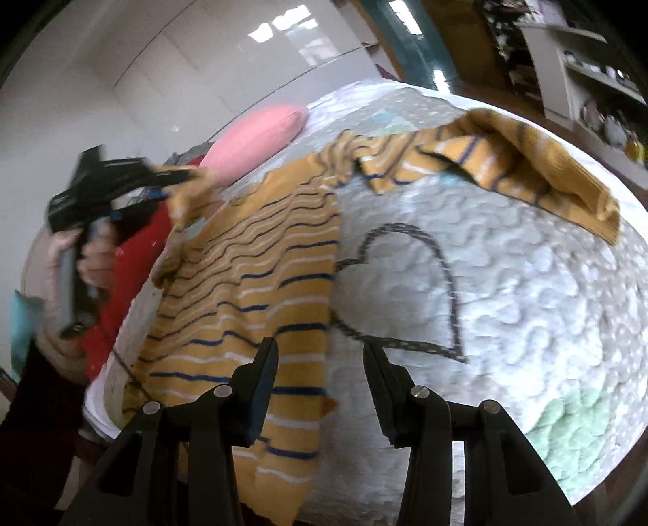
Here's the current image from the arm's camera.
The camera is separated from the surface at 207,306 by 0.277 m.
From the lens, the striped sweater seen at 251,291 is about 0.251 m away.
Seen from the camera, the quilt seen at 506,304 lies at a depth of 0.119 m.
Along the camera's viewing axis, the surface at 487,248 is 0.145 m out.
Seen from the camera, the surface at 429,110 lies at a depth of 0.309 m.
